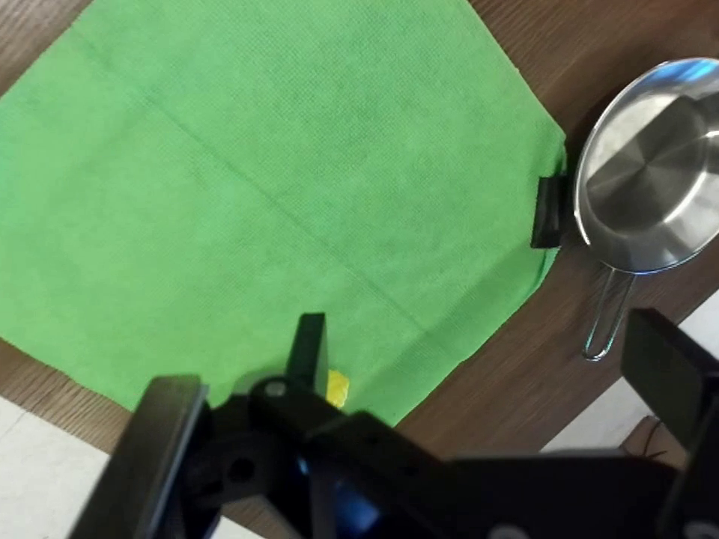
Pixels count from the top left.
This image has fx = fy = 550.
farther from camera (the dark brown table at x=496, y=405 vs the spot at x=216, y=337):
the dark brown table at x=496, y=405
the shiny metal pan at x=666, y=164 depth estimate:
33.9 cm
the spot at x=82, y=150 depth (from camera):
27.2 cm
